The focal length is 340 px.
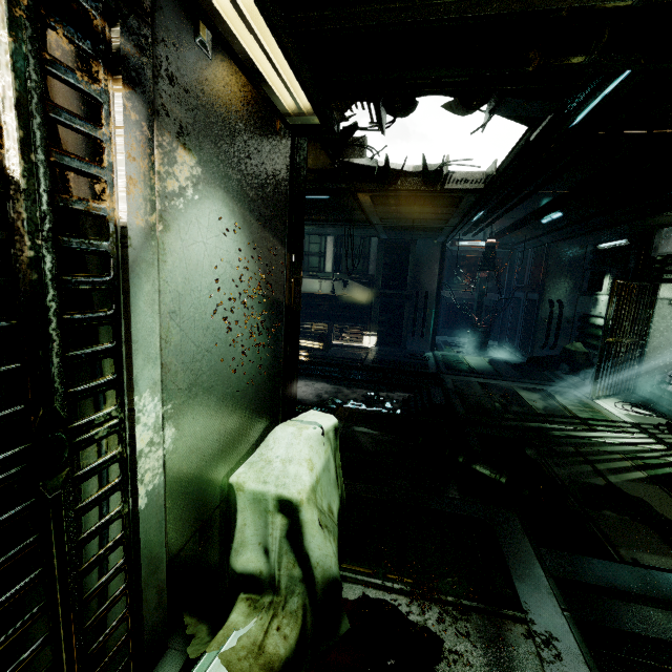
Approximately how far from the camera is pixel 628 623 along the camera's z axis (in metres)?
2.65

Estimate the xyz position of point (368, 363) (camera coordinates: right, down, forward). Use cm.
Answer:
(102, 89, 1070)

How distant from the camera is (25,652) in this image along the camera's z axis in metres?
1.06

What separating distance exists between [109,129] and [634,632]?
4498 mm

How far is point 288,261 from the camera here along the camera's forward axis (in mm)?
3018

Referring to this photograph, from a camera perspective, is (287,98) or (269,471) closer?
(269,471)

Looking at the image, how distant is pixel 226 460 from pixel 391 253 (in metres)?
11.9

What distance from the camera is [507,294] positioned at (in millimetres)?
15961

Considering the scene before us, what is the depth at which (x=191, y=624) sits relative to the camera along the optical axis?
6.03 feet

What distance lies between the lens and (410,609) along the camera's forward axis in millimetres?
2023

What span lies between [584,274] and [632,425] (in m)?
6.78

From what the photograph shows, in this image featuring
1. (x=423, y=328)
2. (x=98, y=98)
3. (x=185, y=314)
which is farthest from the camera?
(x=423, y=328)

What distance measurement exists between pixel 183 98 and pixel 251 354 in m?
1.53

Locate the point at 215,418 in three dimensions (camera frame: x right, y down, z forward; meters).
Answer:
(-0.73, 0.50, 2.05)

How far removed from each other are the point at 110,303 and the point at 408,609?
2313 millimetres

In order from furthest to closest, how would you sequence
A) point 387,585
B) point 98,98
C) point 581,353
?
point 581,353
point 387,585
point 98,98

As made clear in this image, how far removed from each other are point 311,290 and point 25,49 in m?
13.2

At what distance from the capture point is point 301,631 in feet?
5.24

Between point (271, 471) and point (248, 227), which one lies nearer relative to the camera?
point (271, 471)

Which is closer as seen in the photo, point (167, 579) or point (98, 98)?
point (98, 98)

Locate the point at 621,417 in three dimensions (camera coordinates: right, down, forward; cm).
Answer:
(623, 178, 734)

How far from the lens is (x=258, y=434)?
273 centimetres

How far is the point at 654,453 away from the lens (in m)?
5.74
